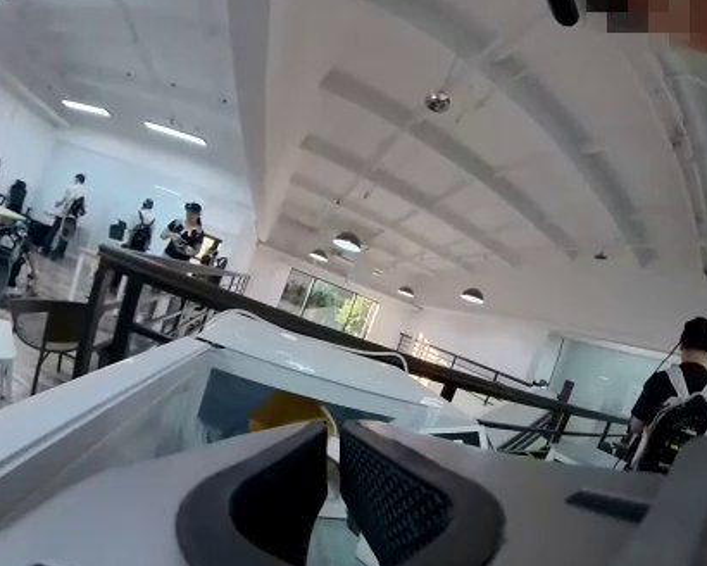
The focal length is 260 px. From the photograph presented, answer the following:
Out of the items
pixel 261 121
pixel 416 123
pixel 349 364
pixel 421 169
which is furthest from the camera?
pixel 421 169

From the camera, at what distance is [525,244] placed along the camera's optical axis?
205.82 inches

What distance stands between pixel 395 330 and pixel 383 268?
5.494 ft

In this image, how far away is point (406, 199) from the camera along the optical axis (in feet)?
16.220

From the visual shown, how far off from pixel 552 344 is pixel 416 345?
10.359ft

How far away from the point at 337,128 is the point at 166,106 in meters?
3.471

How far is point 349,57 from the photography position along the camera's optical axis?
256.9 cm

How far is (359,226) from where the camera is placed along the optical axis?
6.764 m

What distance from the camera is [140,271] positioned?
0.727 metres

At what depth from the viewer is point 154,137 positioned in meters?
4.153

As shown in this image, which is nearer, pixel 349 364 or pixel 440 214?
pixel 349 364

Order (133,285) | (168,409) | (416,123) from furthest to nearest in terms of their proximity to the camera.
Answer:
(416,123), (133,285), (168,409)

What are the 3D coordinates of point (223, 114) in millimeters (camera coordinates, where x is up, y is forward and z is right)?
(3118, 3978, -2325)

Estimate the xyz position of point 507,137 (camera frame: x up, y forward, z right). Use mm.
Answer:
(1878, 2893, 2001)

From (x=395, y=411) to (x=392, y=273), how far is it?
6.683 meters

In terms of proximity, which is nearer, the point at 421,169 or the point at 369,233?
the point at 421,169

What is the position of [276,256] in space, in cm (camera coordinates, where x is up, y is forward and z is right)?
(67.7, 628.2, -190.2)

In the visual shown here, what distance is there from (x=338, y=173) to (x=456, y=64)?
3.145 meters

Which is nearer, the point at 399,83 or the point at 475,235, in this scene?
the point at 399,83

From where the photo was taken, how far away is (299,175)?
5542 mm

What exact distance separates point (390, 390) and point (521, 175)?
14.036ft

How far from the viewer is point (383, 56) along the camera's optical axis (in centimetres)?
241.2

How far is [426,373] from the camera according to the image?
110.1 centimetres
